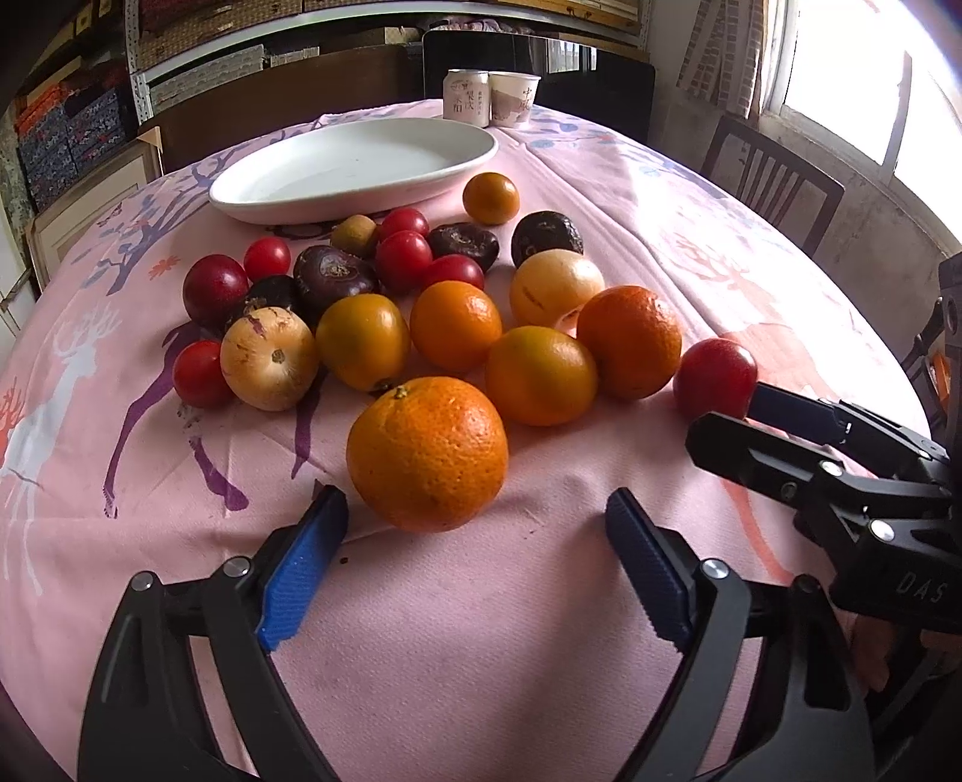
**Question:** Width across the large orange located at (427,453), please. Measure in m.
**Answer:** Somewhere near 0.044 metres.

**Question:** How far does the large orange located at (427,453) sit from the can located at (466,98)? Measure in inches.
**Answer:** Around 19.2 inches, point to point.

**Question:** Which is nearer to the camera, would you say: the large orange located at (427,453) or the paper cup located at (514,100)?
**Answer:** The large orange is in front.

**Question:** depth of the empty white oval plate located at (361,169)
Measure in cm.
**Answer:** Roughly 28.7 centimetres from the viewpoint.

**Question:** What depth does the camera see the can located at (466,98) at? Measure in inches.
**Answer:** Estimated at 14.4 inches.

